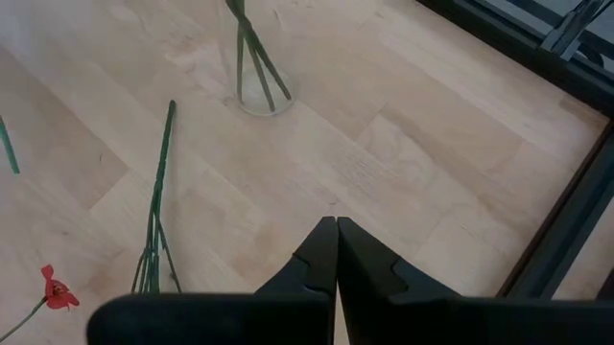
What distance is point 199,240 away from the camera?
241 millimetres

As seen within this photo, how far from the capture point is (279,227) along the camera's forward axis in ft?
0.796

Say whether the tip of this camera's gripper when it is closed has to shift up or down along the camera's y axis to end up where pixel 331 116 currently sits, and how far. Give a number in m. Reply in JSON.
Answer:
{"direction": "up", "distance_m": 0.068}

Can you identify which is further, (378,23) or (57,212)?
(378,23)

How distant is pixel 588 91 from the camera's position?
25.8cm

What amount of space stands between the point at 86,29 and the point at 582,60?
0.450 m

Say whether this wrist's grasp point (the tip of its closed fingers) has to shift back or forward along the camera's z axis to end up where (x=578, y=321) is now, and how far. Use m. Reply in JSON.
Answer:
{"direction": "back", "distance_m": 0.074}

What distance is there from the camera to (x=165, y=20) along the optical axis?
304 mm

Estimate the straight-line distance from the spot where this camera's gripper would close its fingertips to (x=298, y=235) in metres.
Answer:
0.136

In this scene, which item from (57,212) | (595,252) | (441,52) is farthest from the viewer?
(441,52)

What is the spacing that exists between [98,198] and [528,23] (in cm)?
39.7

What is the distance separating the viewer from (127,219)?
246 millimetres

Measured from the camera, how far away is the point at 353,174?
0.253 m

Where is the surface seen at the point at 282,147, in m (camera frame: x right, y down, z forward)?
(-0.022, -0.023, 0.262)

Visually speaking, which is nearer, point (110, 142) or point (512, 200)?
point (512, 200)

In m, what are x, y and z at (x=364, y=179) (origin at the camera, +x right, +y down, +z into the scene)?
(0.045, 0.005, 0.252)

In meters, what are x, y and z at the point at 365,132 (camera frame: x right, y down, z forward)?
(0.048, -0.035, 0.264)

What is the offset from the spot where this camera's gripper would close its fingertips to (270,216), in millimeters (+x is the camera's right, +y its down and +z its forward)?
(-41, 15, 136)

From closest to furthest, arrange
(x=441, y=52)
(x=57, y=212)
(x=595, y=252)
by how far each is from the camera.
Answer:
(x=595, y=252), (x=57, y=212), (x=441, y=52)

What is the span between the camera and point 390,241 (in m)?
0.237

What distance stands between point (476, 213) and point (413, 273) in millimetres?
207

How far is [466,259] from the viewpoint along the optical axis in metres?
0.232

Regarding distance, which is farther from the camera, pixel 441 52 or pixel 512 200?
pixel 441 52

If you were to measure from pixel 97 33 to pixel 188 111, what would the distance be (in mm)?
133

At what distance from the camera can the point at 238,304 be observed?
1.35 inches

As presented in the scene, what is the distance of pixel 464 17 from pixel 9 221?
42.9 centimetres

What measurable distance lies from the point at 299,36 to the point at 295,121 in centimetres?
8.9
